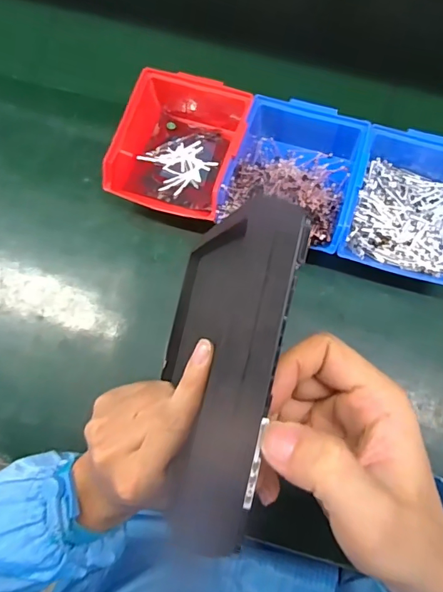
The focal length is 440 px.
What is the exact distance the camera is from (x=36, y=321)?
1.492ft

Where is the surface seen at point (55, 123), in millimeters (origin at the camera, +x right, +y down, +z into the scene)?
(-186, -196, 503)

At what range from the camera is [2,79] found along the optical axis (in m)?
0.52

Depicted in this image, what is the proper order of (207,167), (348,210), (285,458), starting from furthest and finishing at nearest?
(207,167) → (348,210) → (285,458)

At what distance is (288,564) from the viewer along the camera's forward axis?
46.0 centimetres

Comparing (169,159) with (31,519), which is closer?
(31,519)

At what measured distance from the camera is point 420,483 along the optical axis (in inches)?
7.72

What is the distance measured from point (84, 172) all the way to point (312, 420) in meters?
0.38

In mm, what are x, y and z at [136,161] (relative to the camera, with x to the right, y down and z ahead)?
(-88, -142, 462)

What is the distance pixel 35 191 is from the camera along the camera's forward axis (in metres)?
0.49

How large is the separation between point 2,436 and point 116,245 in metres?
0.21

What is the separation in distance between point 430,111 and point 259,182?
90.6 centimetres

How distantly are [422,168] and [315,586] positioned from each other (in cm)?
45.3

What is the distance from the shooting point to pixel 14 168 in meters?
0.50

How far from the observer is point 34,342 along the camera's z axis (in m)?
0.45

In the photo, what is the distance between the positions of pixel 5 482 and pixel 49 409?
0.09 metres

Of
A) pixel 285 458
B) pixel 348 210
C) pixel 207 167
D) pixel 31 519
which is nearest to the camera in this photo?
pixel 285 458

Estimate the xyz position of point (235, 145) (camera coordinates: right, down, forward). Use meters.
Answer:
(0.015, -0.147, 0.418)

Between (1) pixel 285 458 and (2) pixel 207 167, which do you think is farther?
(2) pixel 207 167

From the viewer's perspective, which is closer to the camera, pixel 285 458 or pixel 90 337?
pixel 285 458

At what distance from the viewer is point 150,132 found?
484 mm

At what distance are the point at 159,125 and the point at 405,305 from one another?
1.092ft

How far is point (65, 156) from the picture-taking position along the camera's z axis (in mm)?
495
